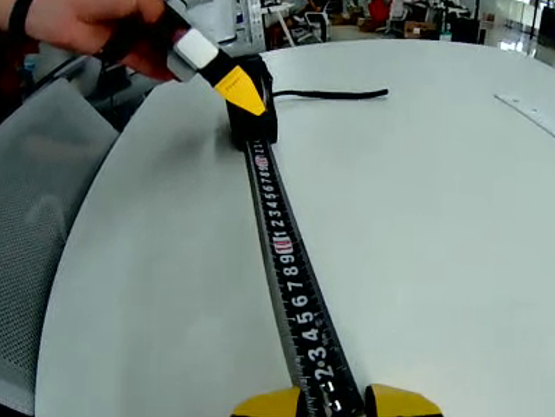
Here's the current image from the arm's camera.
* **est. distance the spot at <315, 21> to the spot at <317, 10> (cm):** 17.8
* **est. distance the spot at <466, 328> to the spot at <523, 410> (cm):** 5.7
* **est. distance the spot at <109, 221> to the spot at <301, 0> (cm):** 469.6
